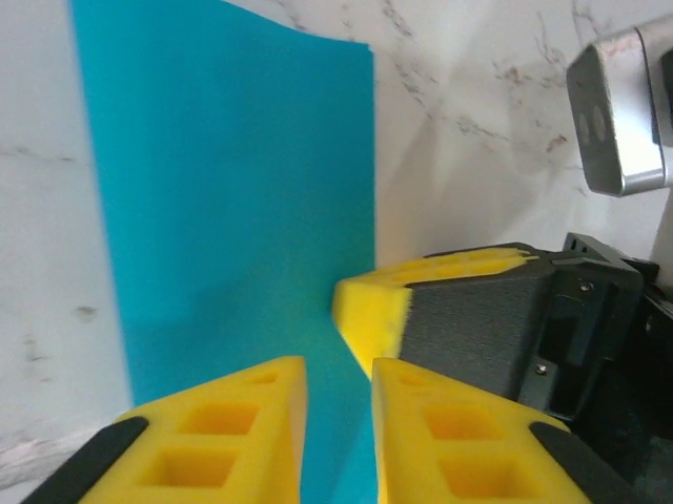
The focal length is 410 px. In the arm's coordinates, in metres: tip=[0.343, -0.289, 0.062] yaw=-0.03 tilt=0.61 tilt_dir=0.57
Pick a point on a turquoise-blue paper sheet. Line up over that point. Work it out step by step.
Turquoise-blue paper sheet: pixel (232, 118)
Where the gripper would land: (265, 314)
Error right in the picture ≈ -0.009 m
Error up in the picture ≈ 0.063 m
Picture right, in the arm's axes = (cos(yaw), sin(yaw)) = (cos(-0.03), sin(-0.03)) = (1.000, -0.030)
Picture up, in the arm's axes = (-sin(yaw), cos(yaw)) = (0.030, 1.000)
Move = error right * picture right + error up * picture up = -0.009 * (1.000, -0.030) + 0.063 * (0.030, 1.000) = (-0.007, 0.063) m
New position = tip + move = (0.343, -0.289) + (-0.007, 0.063) = (0.336, -0.226) m
Distance to move = sqrt((-0.007)^2 + 0.063^2) = 0.063 m
Lined up before moving (within 0.02 m)? 0.063 >= 0.02, so no
